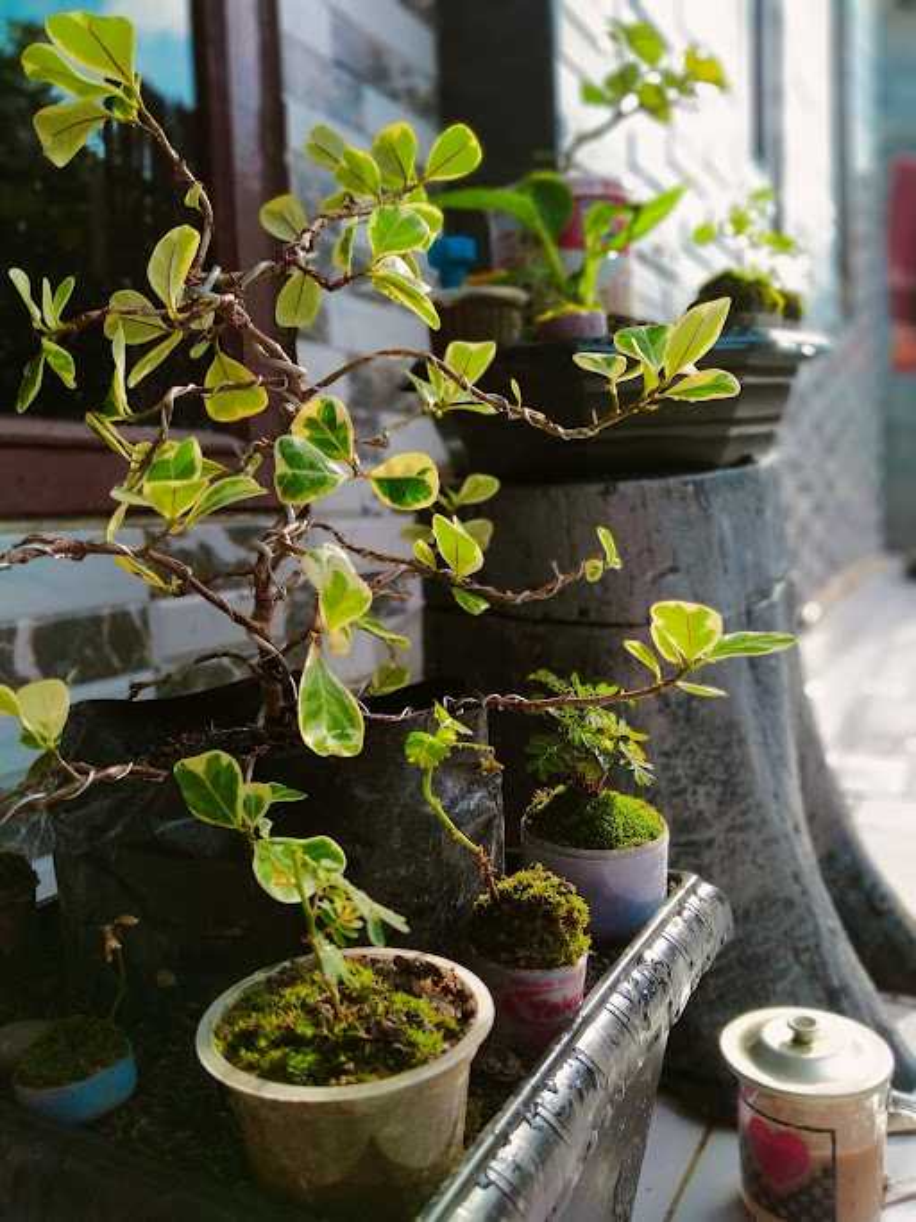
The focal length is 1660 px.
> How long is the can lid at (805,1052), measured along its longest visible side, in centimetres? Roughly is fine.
Approximately 6cm.
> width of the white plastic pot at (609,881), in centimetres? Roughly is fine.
Approximately 5cm.
